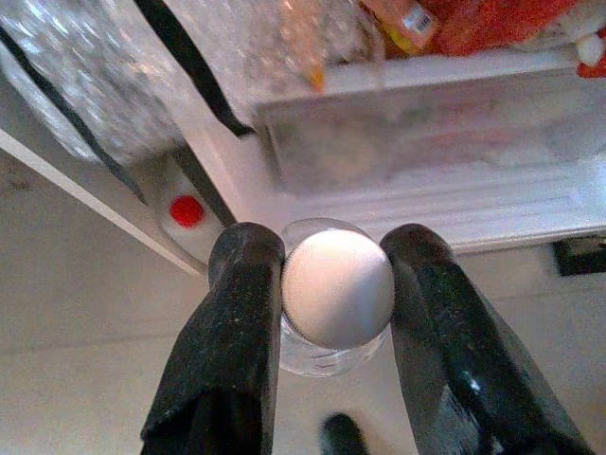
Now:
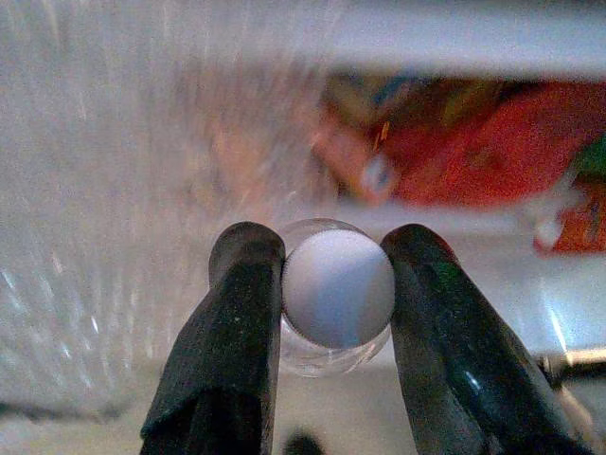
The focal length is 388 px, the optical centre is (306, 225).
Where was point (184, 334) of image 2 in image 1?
on the gripper
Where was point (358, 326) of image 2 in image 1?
moved
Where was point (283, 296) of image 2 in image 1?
moved
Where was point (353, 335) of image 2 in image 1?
moved
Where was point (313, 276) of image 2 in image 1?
moved
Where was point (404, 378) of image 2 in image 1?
on the gripper
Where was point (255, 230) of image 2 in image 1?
on the gripper
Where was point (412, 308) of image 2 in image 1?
on the gripper
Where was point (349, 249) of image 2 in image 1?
moved
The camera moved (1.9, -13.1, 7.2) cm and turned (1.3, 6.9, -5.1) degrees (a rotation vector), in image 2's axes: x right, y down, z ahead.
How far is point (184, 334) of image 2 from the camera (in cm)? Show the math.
Match in image 1: it moves with the camera, so can't triangulate
Depth ≈ 6.5 cm
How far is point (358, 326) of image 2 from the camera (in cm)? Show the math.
Match in image 1: it moved, so can't triangulate
Depth ≈ 8.5 cm
